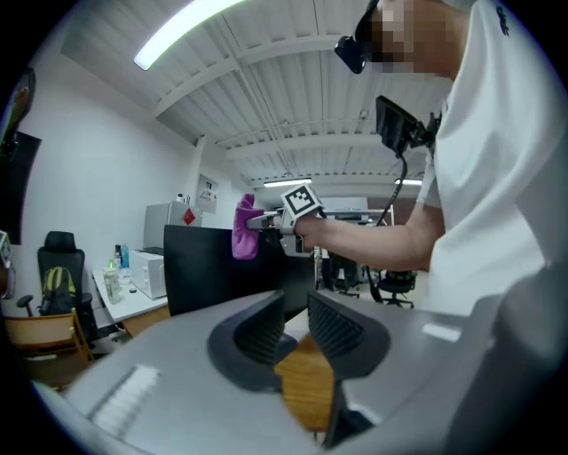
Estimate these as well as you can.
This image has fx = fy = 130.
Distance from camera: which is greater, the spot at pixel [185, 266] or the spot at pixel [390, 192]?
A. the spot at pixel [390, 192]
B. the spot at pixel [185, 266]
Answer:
A
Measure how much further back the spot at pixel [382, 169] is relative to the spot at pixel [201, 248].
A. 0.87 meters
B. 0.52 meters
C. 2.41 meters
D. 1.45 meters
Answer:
C
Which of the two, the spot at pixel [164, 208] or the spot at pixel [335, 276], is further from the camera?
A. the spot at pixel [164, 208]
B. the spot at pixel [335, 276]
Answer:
B
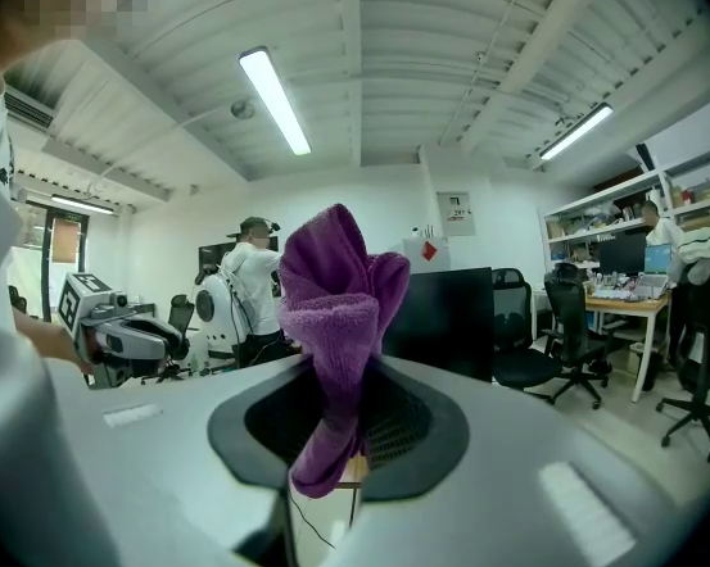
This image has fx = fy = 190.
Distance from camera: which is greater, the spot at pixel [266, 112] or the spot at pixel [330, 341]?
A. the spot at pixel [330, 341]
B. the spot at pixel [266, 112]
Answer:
B
